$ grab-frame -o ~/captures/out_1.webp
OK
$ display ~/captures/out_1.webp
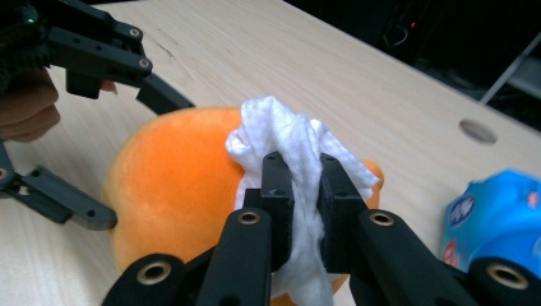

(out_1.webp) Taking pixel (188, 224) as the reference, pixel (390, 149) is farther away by 218 mm.
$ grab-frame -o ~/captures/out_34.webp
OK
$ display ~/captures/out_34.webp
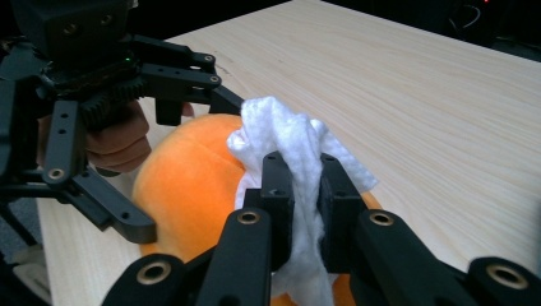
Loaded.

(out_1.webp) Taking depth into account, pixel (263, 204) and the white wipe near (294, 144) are 29 mm apart.
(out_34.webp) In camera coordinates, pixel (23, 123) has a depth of 134 mm.
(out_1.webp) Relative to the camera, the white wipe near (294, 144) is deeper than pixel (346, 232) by 21 mm.
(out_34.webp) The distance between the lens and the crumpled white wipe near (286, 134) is 99 mm.
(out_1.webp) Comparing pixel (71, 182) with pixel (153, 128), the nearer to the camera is pixel (153, 128).
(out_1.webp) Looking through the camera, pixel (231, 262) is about 54 mm away.
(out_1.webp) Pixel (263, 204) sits 73 mm from the camera.
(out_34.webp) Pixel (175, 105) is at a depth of 189 mm.
